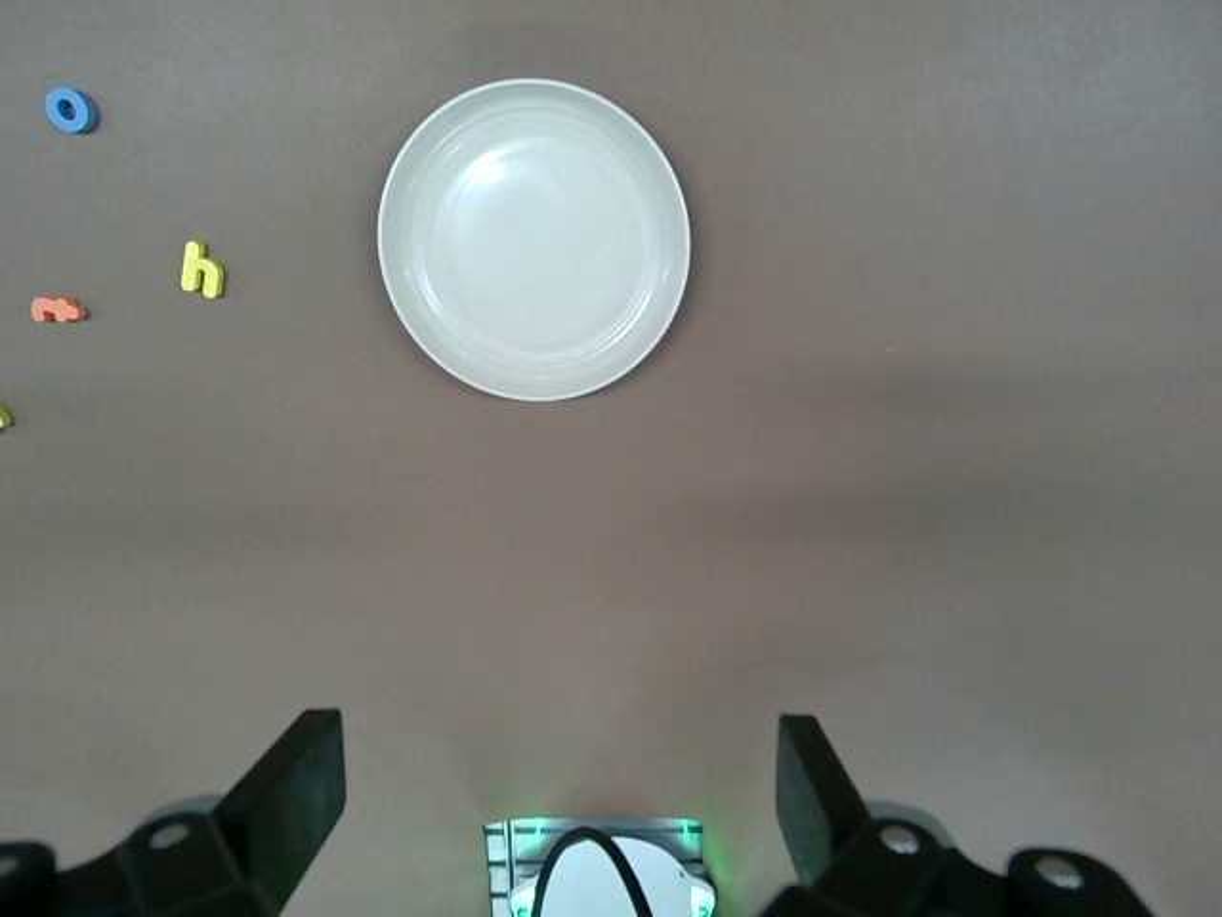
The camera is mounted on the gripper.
The width across the plate works out to 19.8cm.
The camera is separated from the plate by 48.5cm.
